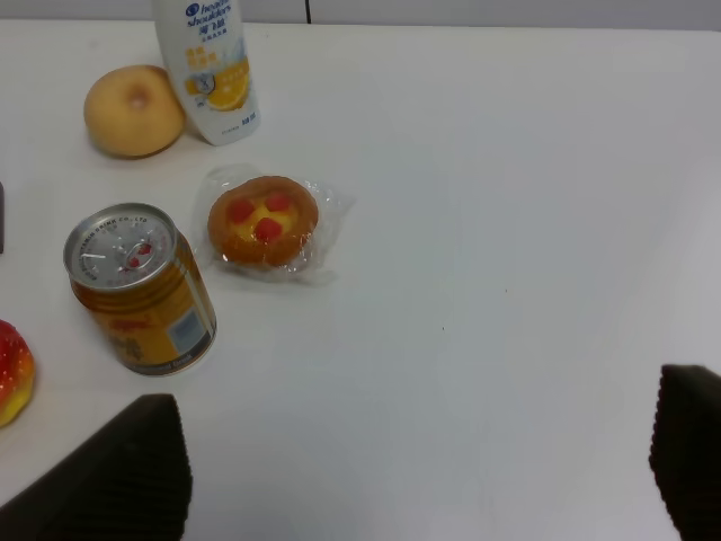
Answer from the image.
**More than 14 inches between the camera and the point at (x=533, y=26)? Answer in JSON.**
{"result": true}

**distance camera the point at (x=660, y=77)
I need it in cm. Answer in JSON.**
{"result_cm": 62.7}

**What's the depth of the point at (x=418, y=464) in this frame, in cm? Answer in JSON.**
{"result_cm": 39.1}

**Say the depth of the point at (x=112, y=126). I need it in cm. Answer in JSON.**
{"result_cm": 52.6}

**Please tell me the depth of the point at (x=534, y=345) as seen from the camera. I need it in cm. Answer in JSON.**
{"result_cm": 44.4}

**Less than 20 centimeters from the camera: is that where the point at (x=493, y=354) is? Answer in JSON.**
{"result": false}

